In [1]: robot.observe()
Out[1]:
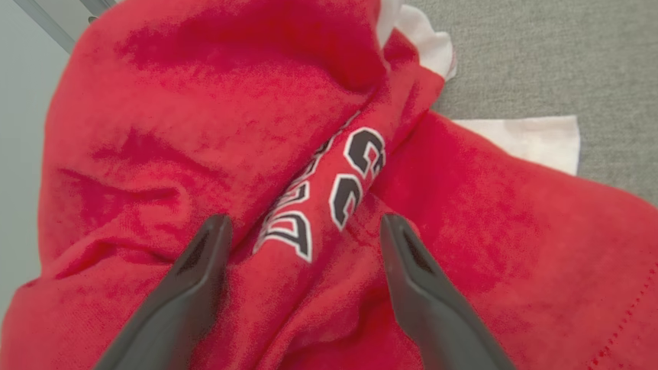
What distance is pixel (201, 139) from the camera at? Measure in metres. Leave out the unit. 0.095
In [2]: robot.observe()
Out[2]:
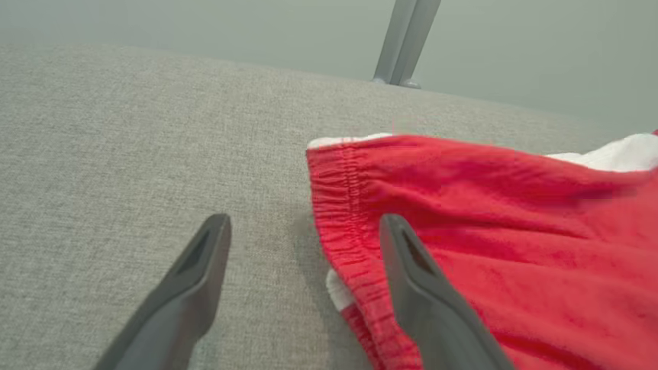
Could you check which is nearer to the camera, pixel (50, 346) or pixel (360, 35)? pixel (50, 346)
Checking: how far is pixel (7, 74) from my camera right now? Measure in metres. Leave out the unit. 0.229
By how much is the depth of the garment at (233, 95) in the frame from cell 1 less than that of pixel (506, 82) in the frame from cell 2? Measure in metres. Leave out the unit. 0.596
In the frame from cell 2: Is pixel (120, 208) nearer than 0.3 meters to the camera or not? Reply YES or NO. YES
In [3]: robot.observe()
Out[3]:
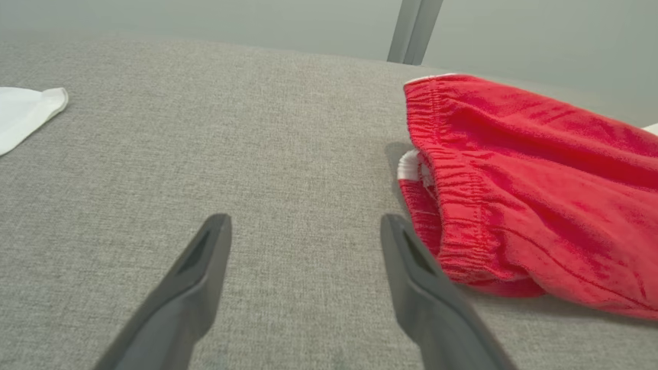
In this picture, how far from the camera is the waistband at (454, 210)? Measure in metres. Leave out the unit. 0.173
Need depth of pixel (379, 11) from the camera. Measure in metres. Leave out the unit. 0.660
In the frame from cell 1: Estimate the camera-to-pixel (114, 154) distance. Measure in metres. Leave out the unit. 0.094
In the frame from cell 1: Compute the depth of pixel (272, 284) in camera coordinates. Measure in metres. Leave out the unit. 0.085
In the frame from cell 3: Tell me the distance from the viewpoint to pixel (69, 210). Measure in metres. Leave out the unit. 0.172
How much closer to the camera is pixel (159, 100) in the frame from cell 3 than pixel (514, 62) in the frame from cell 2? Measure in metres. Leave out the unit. 0.420
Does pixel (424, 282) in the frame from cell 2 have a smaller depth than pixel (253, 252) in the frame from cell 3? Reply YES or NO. YES
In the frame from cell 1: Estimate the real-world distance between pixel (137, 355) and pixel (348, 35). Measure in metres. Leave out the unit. 0.090
